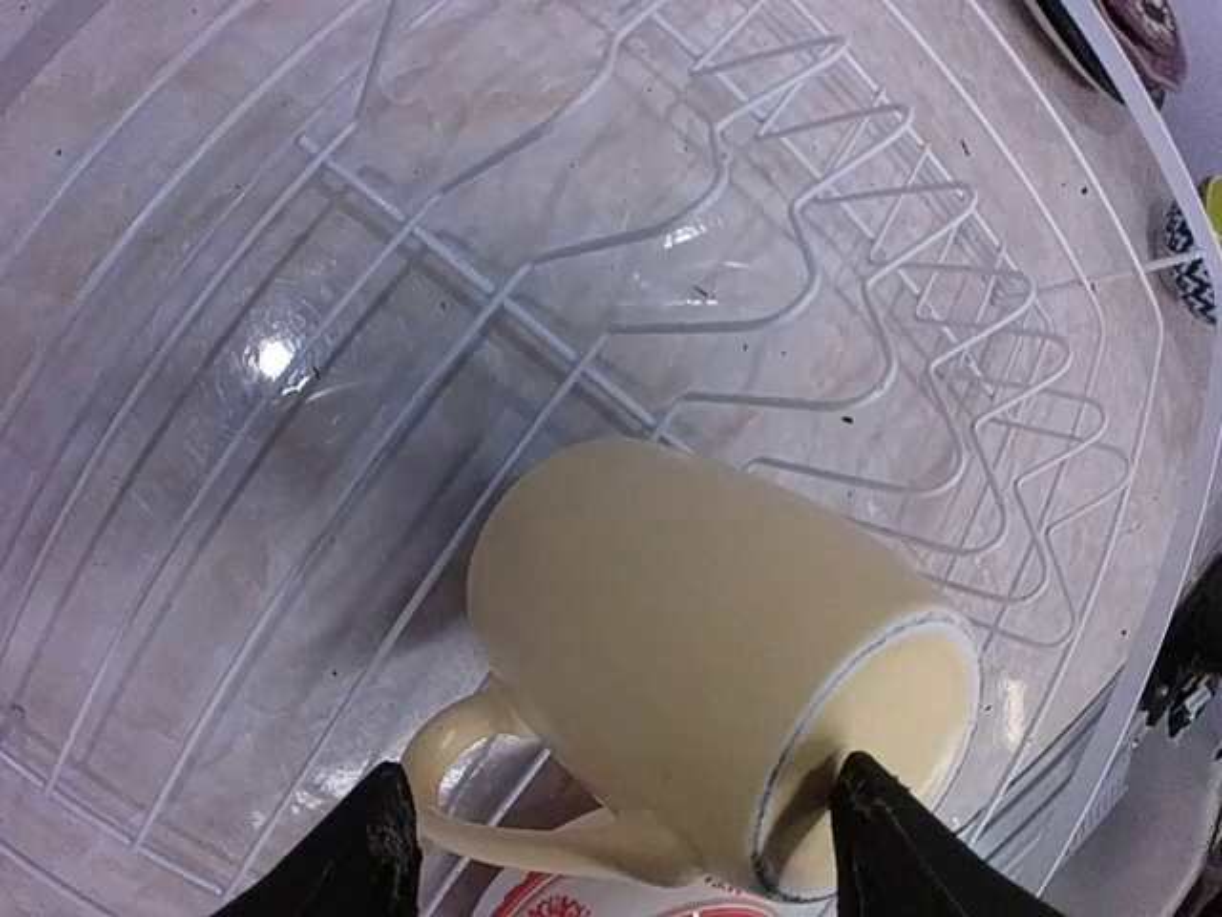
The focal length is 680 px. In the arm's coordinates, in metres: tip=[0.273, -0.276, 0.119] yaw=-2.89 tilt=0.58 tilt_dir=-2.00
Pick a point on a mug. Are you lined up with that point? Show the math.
Mug: at (697, 635)
Going straight down, the gripper lands at: (592, 762)
Error right in the image ≈ 0.014 m
Error up in the image ≈ 0.023 m
Image right, in the arm's axes = (cos(yaw), sin(yaw)) = (cos(-2.89), sin(-2.89)) = (-0.969, -0.249)
Image up, in the arm's axes = (-sin(yaw), cos(yaw)) = (0.249, -0.969)
Move = error right × image right + error up × image up = 0.014 × (-0.969, -0.249) + 0.023 × (0.249, -0.969) = (-0.008, -0.026) m
Goal = tip + move = (0.273, -0.276) + (-0.008, -0.026) = (0.265, -0.302) m
Distance to move = √((-0.008)² + (-0.026)²) = 0.027 m
Lined up (within 0.02 m)? 0.027 ≥ 0.02, so no
